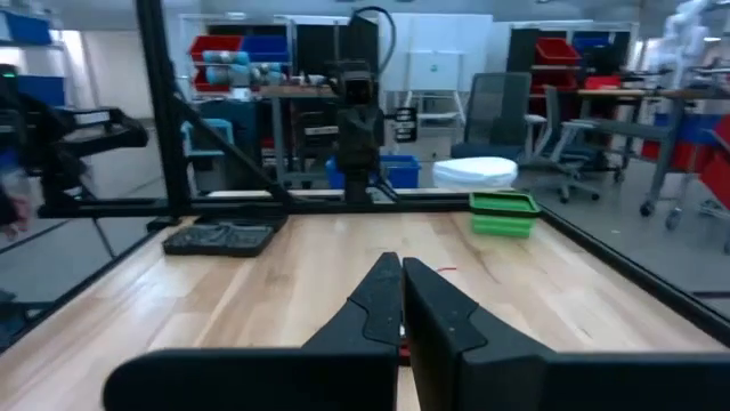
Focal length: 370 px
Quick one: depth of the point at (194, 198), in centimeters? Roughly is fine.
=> 79
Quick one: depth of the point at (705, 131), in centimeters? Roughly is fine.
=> 259
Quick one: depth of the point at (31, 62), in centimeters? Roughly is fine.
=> 354
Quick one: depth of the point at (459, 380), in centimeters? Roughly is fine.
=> 6
